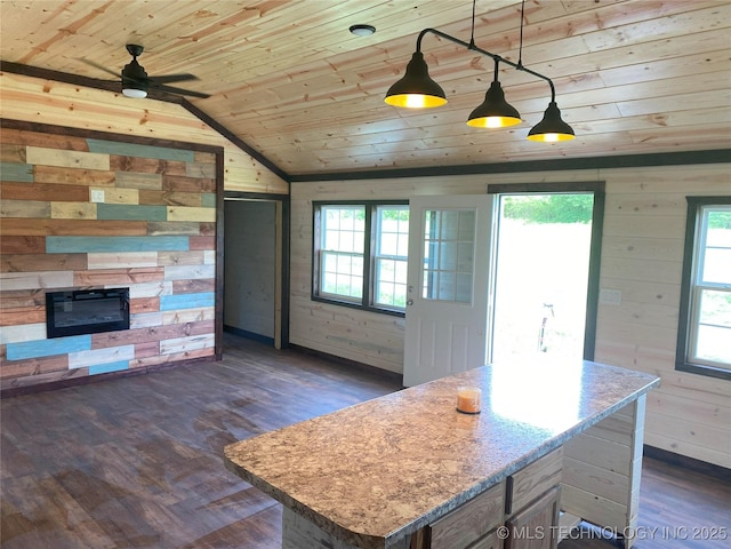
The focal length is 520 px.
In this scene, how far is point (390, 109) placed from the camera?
4.49m

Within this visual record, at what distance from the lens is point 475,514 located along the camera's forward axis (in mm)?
1693

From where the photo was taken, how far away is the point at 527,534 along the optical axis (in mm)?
1999

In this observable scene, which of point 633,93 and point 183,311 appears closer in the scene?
point 633,93

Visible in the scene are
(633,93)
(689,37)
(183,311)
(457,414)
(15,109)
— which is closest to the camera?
(457,414)

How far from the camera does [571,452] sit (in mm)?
2973

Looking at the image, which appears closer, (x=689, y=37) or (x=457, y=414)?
(x=457, y=414)

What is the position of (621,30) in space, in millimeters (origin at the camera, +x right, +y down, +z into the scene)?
(1405, -1336, 2848)

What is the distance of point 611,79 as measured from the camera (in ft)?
10.8

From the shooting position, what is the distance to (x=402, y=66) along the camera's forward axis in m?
3.83

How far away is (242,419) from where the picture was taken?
14.8 feet

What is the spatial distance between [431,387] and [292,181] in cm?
490

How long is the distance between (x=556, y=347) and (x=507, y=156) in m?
4.20

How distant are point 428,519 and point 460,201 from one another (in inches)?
152

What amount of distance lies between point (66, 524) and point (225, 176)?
426 centimetres

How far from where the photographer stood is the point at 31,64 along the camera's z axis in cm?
474

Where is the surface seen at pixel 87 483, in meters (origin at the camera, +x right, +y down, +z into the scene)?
(-1.80, 1.35, 3.36)

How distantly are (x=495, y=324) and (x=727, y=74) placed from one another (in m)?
2.71

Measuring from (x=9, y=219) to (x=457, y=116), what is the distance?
413 centimetres

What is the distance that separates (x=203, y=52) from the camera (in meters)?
4.03

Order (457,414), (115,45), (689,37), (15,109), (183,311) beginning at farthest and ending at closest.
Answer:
(183,311), (15,109), (115,45), (689,37), (457,414)

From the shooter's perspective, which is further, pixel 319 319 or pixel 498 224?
pixel 319 319

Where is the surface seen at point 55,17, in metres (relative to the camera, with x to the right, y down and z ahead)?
(-2.08, -1.72, 3.48)
